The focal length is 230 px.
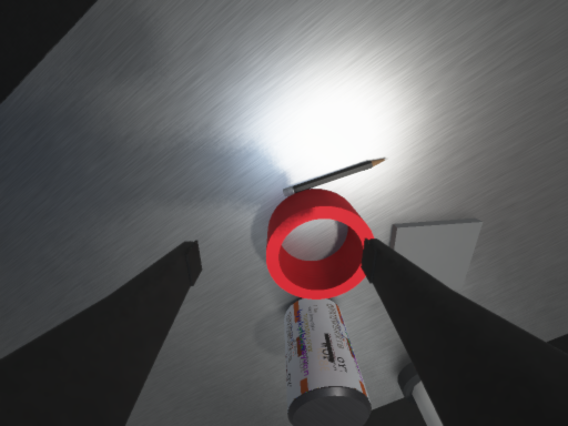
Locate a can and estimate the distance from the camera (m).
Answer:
[322, 367], 0.203 m

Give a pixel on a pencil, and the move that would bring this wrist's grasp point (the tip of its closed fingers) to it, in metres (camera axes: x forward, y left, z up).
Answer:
[332, 176], offset (0.098, -0.047, 0.056)

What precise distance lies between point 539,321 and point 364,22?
0.436 metres

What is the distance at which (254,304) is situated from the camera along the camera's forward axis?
11.41 inches

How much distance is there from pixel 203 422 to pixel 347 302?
1.112 ft

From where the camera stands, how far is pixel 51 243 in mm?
247

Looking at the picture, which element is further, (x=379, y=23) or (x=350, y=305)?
(x=350, y=305)

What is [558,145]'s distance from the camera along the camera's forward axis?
0.221 m

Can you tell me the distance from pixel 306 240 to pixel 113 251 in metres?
0.213

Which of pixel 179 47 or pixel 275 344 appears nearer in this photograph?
pixel 179 47

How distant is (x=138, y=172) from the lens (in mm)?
220

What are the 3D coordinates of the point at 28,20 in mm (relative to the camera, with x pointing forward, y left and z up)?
(908, 1008, 759)

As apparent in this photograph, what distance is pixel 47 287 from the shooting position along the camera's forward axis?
27.0cm

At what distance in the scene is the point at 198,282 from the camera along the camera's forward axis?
10.76 inches

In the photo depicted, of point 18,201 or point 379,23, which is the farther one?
point 18,201

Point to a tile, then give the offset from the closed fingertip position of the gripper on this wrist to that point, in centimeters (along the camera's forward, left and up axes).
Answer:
[438,246], offset (13.1, -17.0, -1.6)

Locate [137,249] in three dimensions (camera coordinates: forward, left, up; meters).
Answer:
(0.253, 0.161, -0.040)

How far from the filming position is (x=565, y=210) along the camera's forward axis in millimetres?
249

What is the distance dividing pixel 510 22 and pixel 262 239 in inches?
10.98

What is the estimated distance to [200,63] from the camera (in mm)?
186
